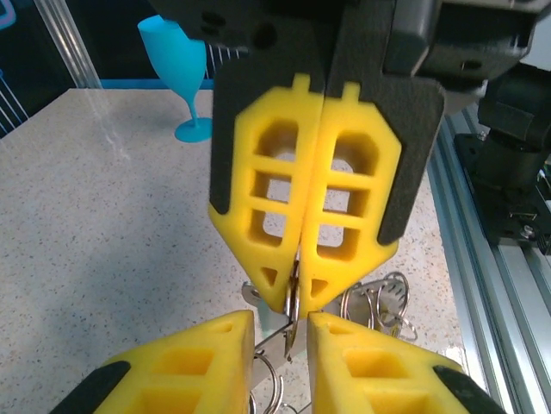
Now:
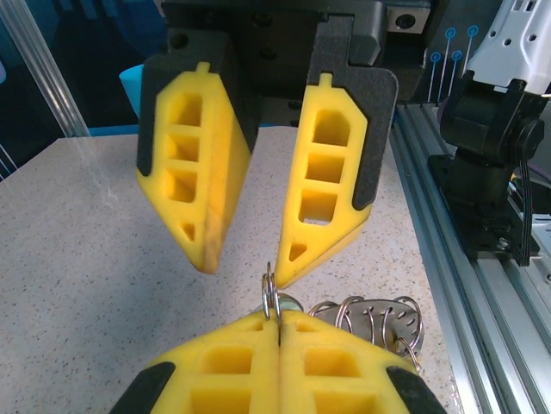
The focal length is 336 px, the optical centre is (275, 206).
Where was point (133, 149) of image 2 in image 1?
[147, 105]
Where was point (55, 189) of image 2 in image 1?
[68, 142]
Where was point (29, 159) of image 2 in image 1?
[40, 108]
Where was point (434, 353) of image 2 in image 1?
[448, 335]
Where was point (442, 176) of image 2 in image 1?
[469, 156]
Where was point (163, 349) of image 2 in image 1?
[178, 312]
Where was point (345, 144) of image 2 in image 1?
moved
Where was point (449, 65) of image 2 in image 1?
hidden
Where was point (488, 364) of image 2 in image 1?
[499, 347]
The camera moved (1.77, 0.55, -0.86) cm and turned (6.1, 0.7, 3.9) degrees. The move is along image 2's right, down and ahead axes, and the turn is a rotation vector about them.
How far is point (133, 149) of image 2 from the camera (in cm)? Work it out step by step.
Same point in image 1: (147, 105)
Lens distortion: small
Corrected for the turn = (147, 105) rotated by (-6.1, -0.7, -3.9) degrees = (140, 151)
Shift in x = 140 - 133 = 7 px, too small to triangulate
Depth by eye ≈ 65.6 cm
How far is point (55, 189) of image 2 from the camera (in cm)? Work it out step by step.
Same point in image 1: (68, 142)
Lens distortion: small
Corrected for the turn = (68, 142) rotated by (-6.1, -0.7, -3.9) degrees = (62, 192)
Shift in x = 62 - 55 = 7 px, too small to triangulate
Depth by eye ≈ 57.0 cm
